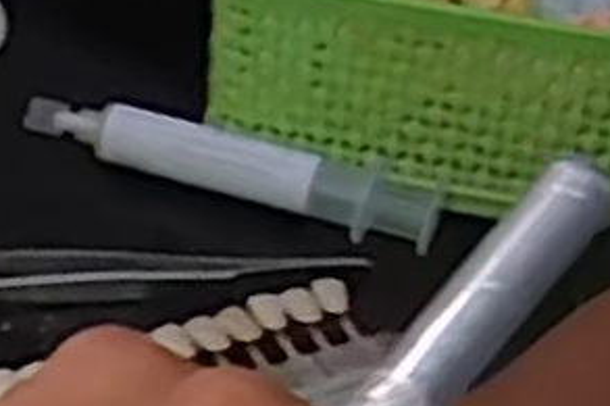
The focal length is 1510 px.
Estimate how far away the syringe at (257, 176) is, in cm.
44.3
